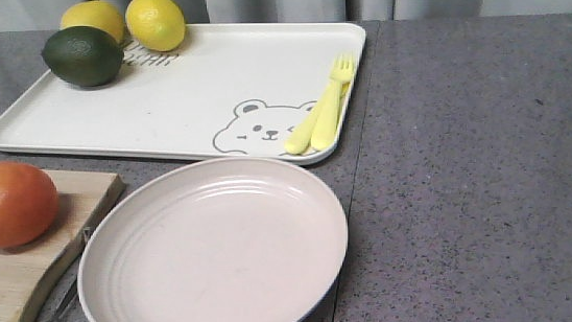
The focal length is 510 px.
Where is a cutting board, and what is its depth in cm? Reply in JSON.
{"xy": [21, 276], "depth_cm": 39.1}
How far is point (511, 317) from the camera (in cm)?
32.9
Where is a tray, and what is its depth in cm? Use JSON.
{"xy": [214, 96], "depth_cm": 57.0}
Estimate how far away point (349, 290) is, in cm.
36.2
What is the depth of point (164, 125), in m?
0.54
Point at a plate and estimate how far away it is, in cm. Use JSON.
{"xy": [220, 253], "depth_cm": 39.8}
